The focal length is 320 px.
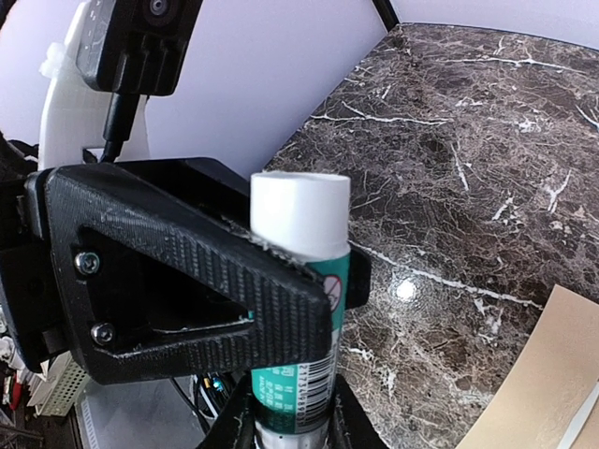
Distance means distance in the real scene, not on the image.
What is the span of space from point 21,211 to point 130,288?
0.144ft

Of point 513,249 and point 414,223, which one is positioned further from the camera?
point 414,223

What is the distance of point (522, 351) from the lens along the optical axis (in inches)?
9.38

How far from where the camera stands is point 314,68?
24.46 inches

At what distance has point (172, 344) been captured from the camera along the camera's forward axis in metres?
0.070

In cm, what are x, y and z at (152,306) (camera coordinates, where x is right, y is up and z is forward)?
(-4.6, -2.7, 9.8)

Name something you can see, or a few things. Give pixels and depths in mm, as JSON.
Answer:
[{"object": "glue stick", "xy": [301, 235], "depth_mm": 63}, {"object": "envelope", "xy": [547, 383], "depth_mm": 205}]

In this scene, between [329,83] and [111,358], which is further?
[329,83]

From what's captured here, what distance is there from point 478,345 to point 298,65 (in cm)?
58.1

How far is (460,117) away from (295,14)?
1.262 ft

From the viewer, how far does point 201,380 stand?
434 millimetres

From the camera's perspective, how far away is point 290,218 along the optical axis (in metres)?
0.063

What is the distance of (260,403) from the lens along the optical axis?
0.075 meters

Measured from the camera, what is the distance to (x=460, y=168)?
1.253ft

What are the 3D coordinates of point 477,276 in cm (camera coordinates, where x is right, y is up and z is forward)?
(20.4, -5.6, 30.7)

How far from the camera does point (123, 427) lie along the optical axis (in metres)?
0.462

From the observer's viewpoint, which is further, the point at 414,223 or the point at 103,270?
the point at 414,223

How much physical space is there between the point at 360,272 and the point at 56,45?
126 millimetres
